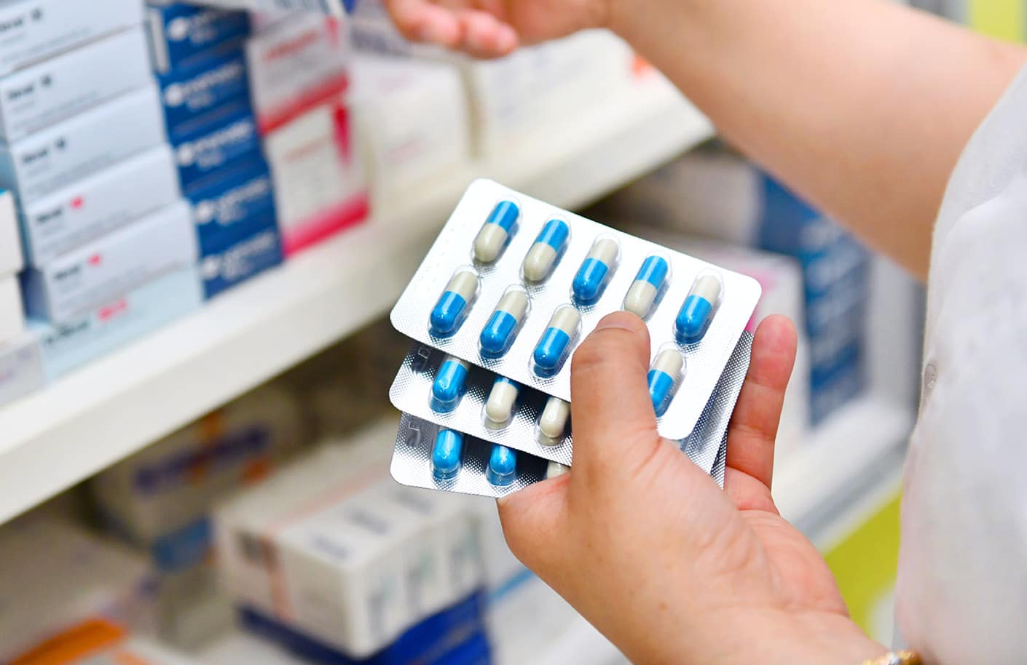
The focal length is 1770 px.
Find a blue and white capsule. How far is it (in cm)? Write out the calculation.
Location: (505, 324)
Opposite edges: (487, 357), (521, 289)
Span in the image = √((521 - 487)² + (357 - 289)²) = 76 px
Real span ≈ 1.9 cm
Depth = focal length · real span / span in the image = 1770 · 1.9 / 76 = 44.2 cm
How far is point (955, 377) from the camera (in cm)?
37.3
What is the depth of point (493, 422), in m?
0.437
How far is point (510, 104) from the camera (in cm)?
63.9
